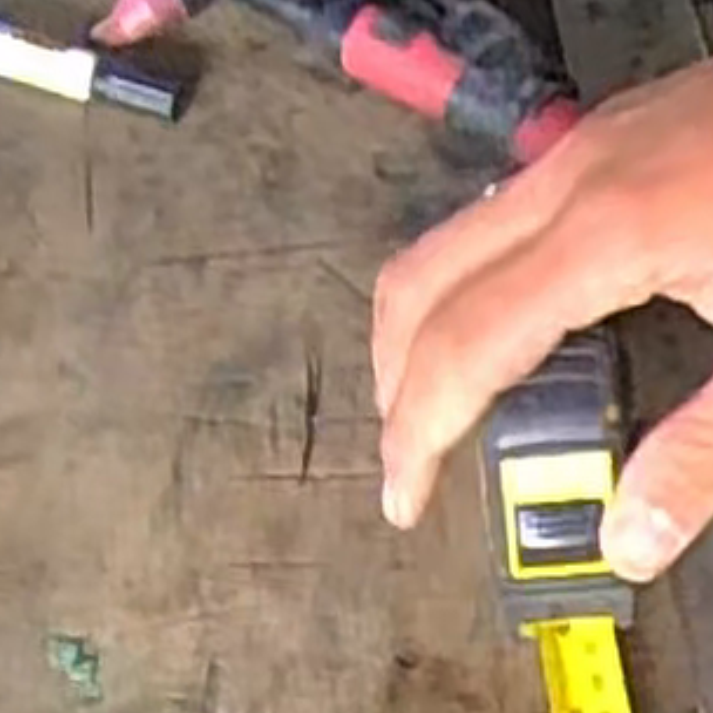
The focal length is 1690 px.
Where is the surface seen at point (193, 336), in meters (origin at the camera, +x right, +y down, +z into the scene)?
(-0.045, -0.005, 0.465)

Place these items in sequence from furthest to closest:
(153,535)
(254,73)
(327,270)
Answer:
(254,73), (327,270), (153,535)

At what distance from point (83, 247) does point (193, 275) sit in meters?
0.033

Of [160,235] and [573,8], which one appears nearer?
[160,235]

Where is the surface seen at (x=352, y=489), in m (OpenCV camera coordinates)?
(-0.001, 0.034, 0.435)

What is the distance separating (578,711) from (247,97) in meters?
0.231

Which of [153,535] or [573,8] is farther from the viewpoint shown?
[573,8]

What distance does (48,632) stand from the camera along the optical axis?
0.399 meters

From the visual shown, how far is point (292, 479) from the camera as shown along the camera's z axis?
436 mm

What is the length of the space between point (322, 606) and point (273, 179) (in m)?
0.149

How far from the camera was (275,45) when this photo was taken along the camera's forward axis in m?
0.541

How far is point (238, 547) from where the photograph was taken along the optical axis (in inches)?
16.53

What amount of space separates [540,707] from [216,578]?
84 millimetres

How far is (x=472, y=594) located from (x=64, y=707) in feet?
0.337

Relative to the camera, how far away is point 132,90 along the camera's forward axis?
0.516 meters

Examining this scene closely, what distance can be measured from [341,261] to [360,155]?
0.045 meters

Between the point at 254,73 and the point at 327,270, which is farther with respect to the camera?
the point at 254,73

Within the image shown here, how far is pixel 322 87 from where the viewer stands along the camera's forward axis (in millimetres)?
532

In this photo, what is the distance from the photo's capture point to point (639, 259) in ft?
1.164

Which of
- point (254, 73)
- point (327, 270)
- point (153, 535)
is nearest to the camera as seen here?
point (153, 535)

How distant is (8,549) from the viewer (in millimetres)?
415

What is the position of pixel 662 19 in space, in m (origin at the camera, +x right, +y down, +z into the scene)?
(0.098, -0.108, 0.563)

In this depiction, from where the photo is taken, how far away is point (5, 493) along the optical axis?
42.6 cm
